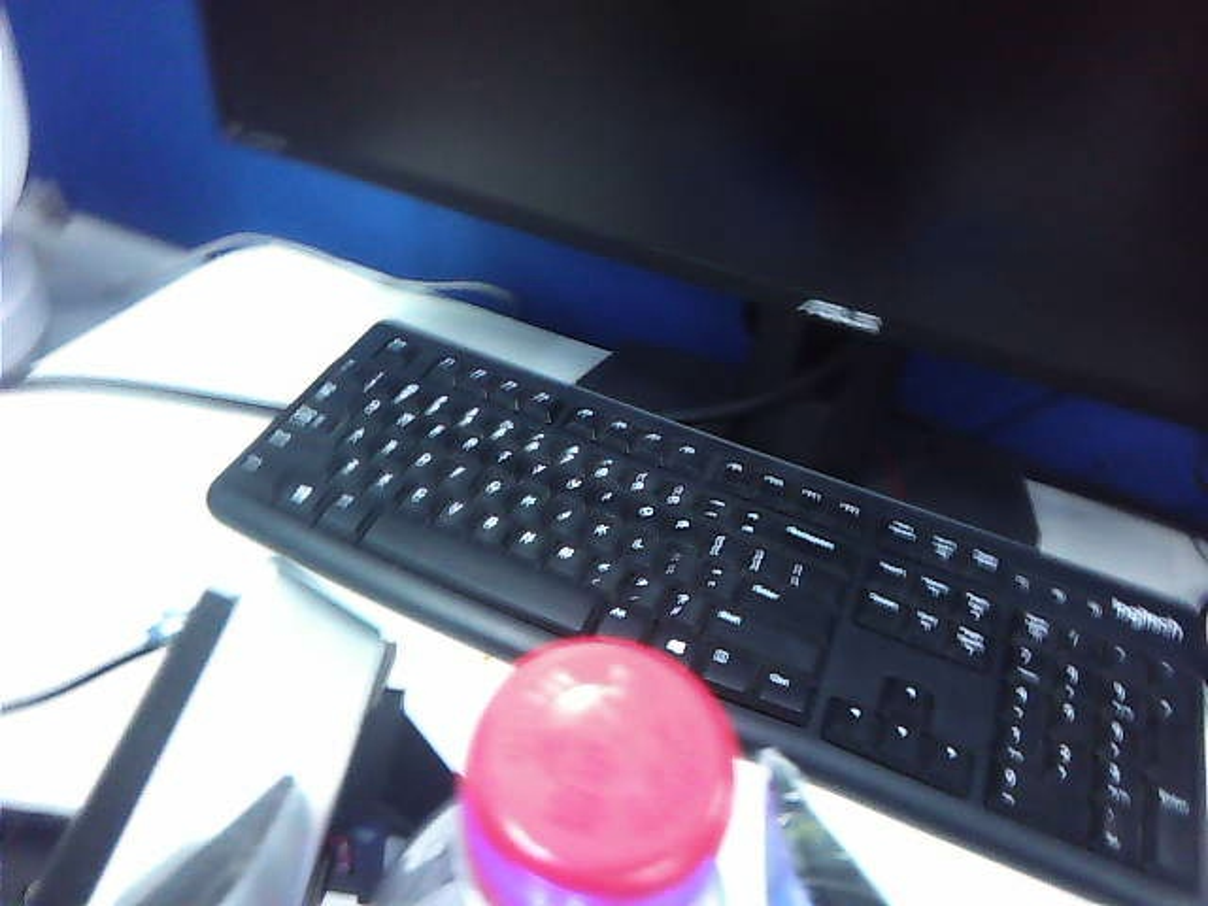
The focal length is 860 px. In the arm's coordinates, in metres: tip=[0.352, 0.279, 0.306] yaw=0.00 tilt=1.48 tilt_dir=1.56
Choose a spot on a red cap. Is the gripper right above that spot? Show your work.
Red cap: at (599, 763)
Spot straight below the gripper: (534, 783)
Error right in the image ≈ 0.006 m
Error up in the image ≈ -0.003 m
Image right, in the arm's axes = (cos(yaw), sin(yaw)) = (cos(0.00), sin(0.00)) = (1.000, 0.000)
Image up, in the arm's axes = (-sin(yaw), cos(yaw)) = (0.000, 1.000)
Move = error right × image right + error up × image up = 0.006 × (1.000, 0.000) + (-0.003) × (0.000, 1.000) = (0.006, -0.003) m
Target = tip + move = (0.352, 0.279) + (0.006, -0.003) = (0.358, 0.276) m
Distance to move = √(0.006² + (-0.003)²) = 0.007 m
Lined up (within 0.02 m)? 0.007 < 0.02, so yes
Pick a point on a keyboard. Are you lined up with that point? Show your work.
Keyboard: at (755, 567)
Spot straight below the gripper: (534, 783)
Error right in the image ≈ 0.087 m
Error up in the image ≈ 0.229 m
Image right, in the arm's axes = (cos(yaw), sin(yaw)) = (cos(0.00), sin(0.00)) = (1.000, 0.000)
Image up, in the arm's axes = (-sin(yaw), cos(yaw)) = (0.000, 1.000)
Move = error right × image right + error up × image up = 0.087 × (1.000, 0.000) + 0.229 × (0.000, 1.000) = (0.087, 0.229) m
Target = tip + move = (0.352, 0.279) + (0.087, 0.229) = (0.439, 0.508) m
Distance to move = √(0.087² + 0.229²) = 0.245 m
Lined up (within 0.02 m)? 0.245 ≥ 0.02, so no
